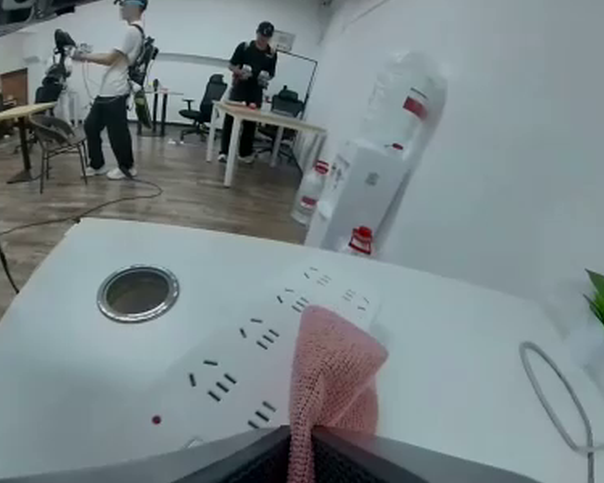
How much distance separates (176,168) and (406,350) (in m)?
3.19

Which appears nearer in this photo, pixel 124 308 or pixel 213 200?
pixel 124 308

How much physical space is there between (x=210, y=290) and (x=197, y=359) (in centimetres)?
9.3

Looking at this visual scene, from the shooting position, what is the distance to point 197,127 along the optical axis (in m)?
4.36

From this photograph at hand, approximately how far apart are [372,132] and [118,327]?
51.17 inches

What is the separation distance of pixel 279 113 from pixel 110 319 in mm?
4364

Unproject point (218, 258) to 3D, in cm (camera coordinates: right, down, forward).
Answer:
(-8.6, 1.5, 24.5)

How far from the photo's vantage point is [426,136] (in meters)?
1.13

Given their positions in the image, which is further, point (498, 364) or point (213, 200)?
point (213, 200)

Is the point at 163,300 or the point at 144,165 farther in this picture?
the point at 144,165

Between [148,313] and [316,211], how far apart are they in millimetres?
1435

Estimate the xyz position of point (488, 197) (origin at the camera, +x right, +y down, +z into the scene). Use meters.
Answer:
(0.635, -0.184, 0.735)

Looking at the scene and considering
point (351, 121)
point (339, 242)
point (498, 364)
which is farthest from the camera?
point (351, 121)

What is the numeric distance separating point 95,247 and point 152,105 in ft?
17.36

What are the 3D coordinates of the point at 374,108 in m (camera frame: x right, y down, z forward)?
(0.343, -0.662, 1.154)

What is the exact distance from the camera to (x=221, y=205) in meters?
2.23

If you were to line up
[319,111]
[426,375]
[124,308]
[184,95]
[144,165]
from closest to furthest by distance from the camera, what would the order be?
[124,308], [426,375], [144,165], [319,111], [184,95]

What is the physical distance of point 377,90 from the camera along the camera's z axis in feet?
3.69

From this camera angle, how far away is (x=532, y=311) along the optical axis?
413 millimetres

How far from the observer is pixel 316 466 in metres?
0.07

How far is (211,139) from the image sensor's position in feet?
10.67

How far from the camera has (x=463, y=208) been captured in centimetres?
83.9

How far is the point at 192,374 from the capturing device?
0.11 meters
